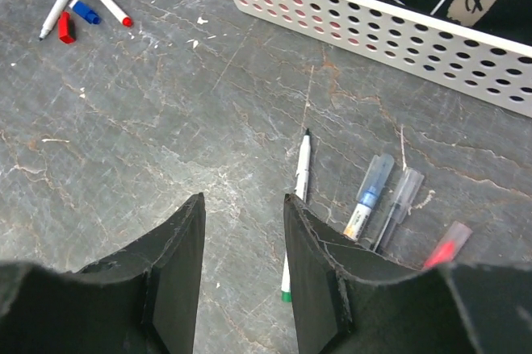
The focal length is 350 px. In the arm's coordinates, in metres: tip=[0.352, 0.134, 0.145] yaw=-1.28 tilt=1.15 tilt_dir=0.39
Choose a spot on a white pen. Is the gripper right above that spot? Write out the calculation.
White pen: at (54, 18)
Where the gripper would land: (283, 223)
Offset right in the picture ≈ -0.248 m
Offset up in the picture ≈ 0.229 m
Picture right, in the arm's axes = (cos(yaw), sin(yaw)) = (cos(-1.28), sin(-1.28)) = (0.287, -0.958)
Picture up, in the arm's axes = (-sin(yaw), cos(yaw)) = (0.958, 0.287)
Move = offset right * picture right + offset up * picture up = -0.248 * (0.287, -0.958) + 0.229 * (0.958, 0.287) = (0.148, 0.303) m
Goal = tip + move = (0.352, 0.134) + (0.148, 0.303) = (0.500, 0.437) m
Distance to move = sqrt(0.148^2 + 0.303^2) = 0.337 m
Lined up (within 0.02 m)? 0.337 >= 0.02, so no
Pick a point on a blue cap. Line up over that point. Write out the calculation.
Blue cap: at (82, 10)
Where the gripper would land: (283, 223)
Offset right in the picture ≈ -0.205 m
Offset up in the picture ≈ 0.225 m
Picture right, in the arm's axes = (cos(yaw), sin(yaw)) = (cos(-1.28), sin(-1.28)) = (0.287, -0.958)
Picture up, in the arm's axes = (-sin(yaw), cos(yaw)) = (0.958, 0.287)
Move = offset right * picture right + offset up * picture up = -0.205 * (0.287, -0.958) + 0.225 * (0.958, 0.287) = (0.157, 0.261) m
Goal = tip + move = (0.352, 0.134) + (0.157, 0.261) = (0.509, 0.395) m
Distance to move = sqrt(0.157^2 + 0.261^2) = 0.305 m
Lined up already (within 0.02 m)? 0.305 >= 0.02, so no
